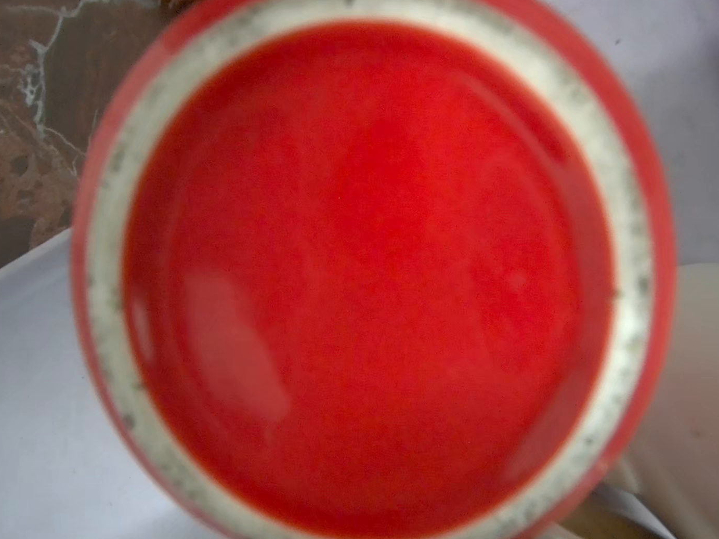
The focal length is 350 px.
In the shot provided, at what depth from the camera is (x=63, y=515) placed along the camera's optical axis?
0.147 meters

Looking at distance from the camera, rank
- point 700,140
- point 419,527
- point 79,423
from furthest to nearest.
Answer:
point 79,423 > point 700,140 > point 419,527

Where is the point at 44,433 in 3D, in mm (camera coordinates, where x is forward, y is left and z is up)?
(143, 131, -64)

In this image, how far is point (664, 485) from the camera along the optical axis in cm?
8.6

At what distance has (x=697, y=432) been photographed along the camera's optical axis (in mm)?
82

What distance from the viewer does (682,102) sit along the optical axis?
0.118m

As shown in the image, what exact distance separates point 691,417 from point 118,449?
0.621ft

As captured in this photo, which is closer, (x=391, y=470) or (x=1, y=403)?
(x=391, y=470)

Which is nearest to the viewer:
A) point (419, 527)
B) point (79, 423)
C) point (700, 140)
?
point (419, 527)

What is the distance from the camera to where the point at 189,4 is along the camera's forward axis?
124mm

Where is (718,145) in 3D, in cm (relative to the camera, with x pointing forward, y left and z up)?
(11.9, -12.0, 3.9)

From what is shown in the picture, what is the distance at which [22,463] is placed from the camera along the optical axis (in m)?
0.145

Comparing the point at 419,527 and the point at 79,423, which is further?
the point at 79,423

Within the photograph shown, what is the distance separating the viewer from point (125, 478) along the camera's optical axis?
14.4 cm

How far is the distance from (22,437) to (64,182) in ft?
0.331

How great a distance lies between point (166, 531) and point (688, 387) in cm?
18.7

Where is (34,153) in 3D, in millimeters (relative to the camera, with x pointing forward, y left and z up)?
(132, 128, 43)

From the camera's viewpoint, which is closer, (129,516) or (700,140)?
(700,140)

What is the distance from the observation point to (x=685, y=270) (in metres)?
0.123

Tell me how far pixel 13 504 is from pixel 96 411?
0.057 metres

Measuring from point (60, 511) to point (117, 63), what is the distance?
6.81 inches

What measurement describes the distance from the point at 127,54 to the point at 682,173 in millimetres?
201

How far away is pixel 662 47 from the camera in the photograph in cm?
11.6
